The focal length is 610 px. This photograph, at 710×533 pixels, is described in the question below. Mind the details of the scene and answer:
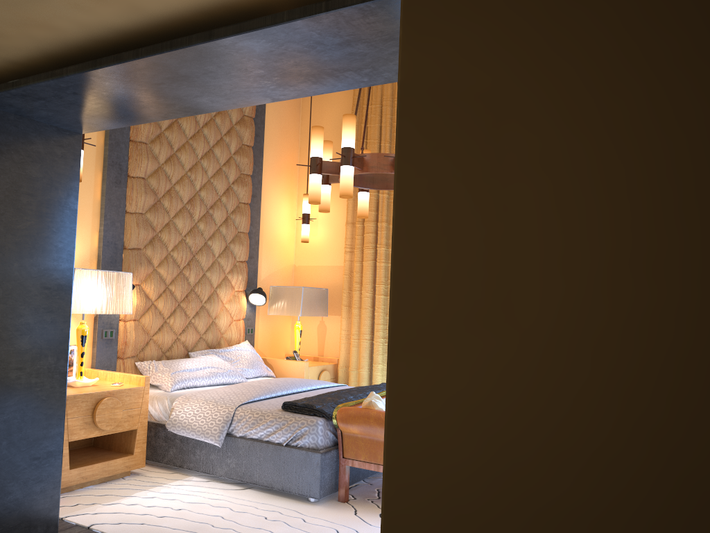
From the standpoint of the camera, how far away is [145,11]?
79.9 inches

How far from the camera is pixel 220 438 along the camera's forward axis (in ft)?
13.6

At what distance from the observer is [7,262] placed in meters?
2.93

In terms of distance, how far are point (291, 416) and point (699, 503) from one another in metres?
3.39

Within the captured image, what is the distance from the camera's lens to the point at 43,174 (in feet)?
10.1

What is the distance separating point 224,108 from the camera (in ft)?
8.97

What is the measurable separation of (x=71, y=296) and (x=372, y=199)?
3.64 meters

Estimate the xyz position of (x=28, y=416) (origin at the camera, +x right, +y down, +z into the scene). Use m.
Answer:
(-1.61, 0.68, 3.03)

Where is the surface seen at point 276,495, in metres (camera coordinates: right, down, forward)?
(-0.51, 1.40, 4.00)

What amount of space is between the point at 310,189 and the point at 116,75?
6.37 ft

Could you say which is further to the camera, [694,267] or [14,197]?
[14,197]

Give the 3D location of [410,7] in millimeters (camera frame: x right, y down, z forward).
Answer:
(93, -457, 1033)

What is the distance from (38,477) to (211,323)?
2796 mm

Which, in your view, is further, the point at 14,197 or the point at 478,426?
the point at 14,197

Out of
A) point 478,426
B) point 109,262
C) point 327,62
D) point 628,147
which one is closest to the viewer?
point 628,147

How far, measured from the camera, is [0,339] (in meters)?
2.91

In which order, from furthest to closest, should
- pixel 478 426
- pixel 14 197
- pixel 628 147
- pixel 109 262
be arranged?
1. pixel 109 262
2. pixel 14 197
3. pixel 478 426
4. pixel 628 147

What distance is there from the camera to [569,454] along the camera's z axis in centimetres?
86

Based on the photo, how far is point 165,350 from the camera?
531cm

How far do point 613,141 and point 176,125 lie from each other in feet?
16.5

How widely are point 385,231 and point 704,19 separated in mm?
5443

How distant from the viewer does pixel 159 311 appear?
5.26 metres

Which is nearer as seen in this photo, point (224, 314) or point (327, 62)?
point (327, 62)
